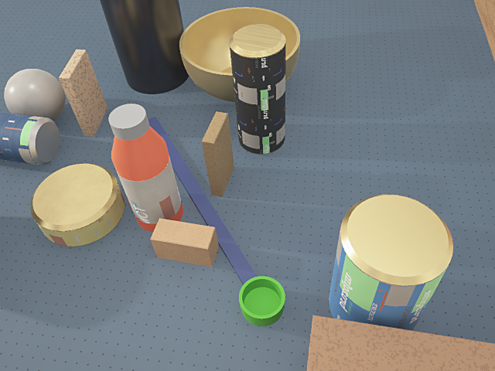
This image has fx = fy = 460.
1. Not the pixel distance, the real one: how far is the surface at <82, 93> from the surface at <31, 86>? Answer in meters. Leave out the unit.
0.061
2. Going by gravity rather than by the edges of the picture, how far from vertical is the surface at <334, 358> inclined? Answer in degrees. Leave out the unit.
90
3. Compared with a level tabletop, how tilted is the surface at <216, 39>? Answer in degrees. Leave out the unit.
68
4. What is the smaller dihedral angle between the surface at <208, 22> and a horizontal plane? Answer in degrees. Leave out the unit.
88
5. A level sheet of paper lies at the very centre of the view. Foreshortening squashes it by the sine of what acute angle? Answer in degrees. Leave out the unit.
50
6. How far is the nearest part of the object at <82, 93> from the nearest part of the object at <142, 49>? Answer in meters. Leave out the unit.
0.043
